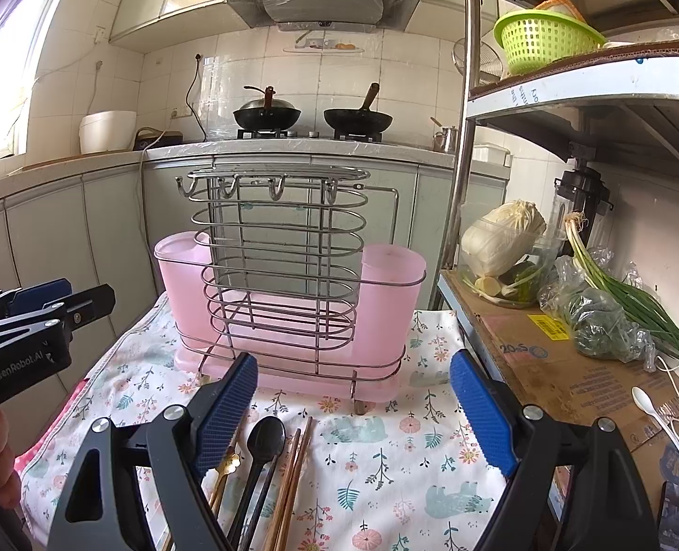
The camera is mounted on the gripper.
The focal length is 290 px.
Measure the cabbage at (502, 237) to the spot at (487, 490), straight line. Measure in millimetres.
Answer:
It comes to 407mm.
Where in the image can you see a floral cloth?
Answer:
(400, 459)
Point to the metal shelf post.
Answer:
(464, 155)
